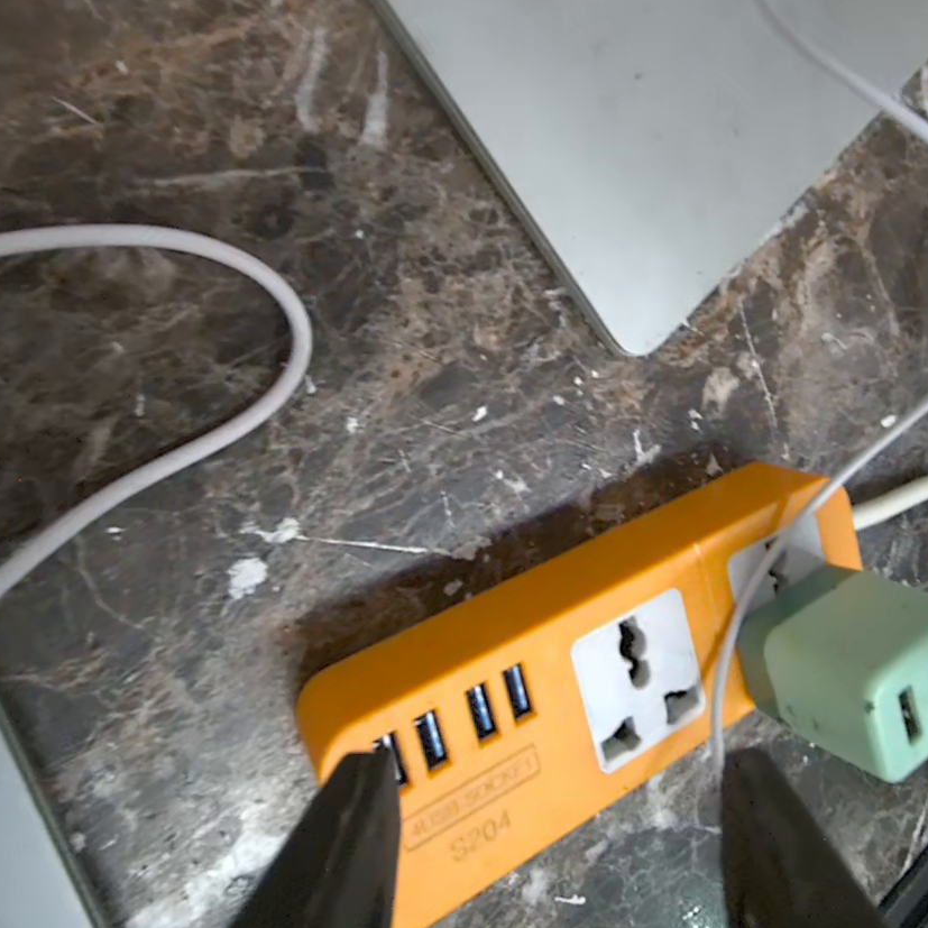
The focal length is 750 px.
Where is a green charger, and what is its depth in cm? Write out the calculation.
Location: (848, 649)
Endpoints: (820, 746), (901, 585)
Span in pixels = √((901 − 820)² + (746 − 585)²) = 180 px
Physical span ≈ 4.2 cm
Distance from the camera = focal length × physical span / span in pixels = 750 × 4.2 / 180 = 17.5 cm
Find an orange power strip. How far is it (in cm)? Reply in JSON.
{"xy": [542, 695], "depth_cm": 17.9}
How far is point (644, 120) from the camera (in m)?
0.21
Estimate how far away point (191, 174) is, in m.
0.17
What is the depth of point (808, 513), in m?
0.21
